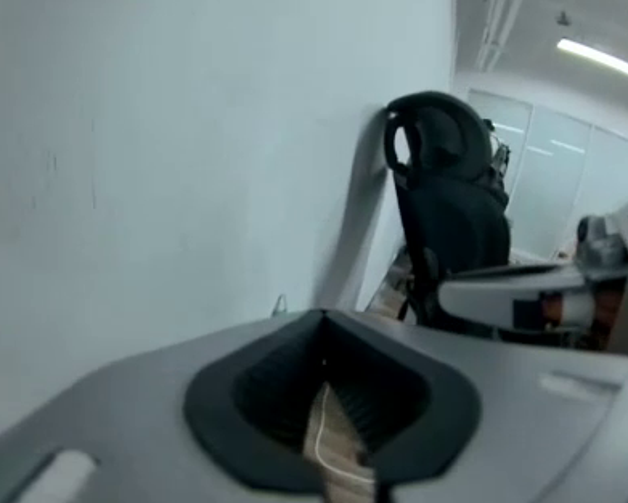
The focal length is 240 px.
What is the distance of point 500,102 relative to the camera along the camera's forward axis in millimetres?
2685

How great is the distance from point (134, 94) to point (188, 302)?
0.17 meters

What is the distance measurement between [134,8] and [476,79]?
4.42 metres

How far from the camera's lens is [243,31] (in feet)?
0.40

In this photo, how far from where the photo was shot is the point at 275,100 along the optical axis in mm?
186

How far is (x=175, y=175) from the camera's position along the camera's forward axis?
140mm

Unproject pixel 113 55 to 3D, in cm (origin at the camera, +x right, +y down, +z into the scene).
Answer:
(-9.9, -8.8, 7.0)

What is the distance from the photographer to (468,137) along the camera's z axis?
365 mm

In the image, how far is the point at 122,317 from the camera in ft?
0.48

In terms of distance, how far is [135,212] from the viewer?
0.418 ft

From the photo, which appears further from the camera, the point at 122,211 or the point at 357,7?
the point at 357,7

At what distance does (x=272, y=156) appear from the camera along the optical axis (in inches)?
8.61

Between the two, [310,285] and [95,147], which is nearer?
[95,147]

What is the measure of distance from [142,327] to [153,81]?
173 mm

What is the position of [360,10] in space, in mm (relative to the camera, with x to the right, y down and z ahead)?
(68, -327, 227)

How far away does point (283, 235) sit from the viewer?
0.983ft

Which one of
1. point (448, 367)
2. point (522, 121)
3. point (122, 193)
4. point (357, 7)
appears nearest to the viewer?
point (448, 367)

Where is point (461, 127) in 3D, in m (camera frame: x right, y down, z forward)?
(0.274, -0.213, 0.362)

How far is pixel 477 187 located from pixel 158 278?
1.735 feet

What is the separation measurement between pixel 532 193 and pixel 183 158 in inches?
178.01

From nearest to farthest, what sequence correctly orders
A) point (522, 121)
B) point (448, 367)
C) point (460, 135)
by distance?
point (448, 367) < point (460, 135) < point (522, 121)

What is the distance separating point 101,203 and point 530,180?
4.54 metres

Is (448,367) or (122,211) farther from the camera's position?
(122,211)
